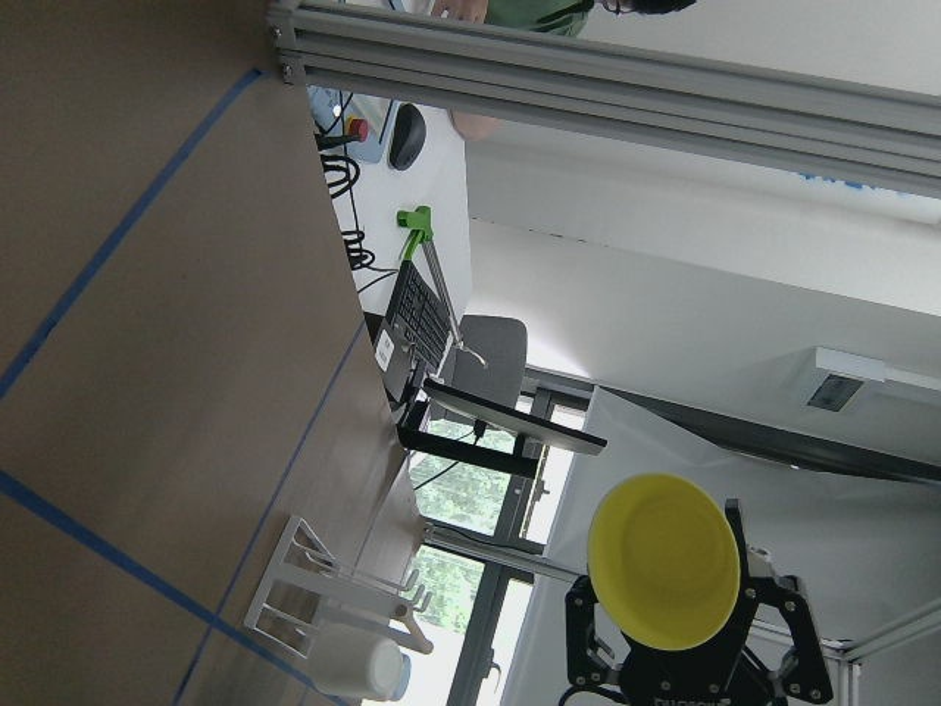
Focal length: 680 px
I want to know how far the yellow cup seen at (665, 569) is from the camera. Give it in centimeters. around 40.0 cm
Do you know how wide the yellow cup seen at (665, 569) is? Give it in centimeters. around 8.2 cm
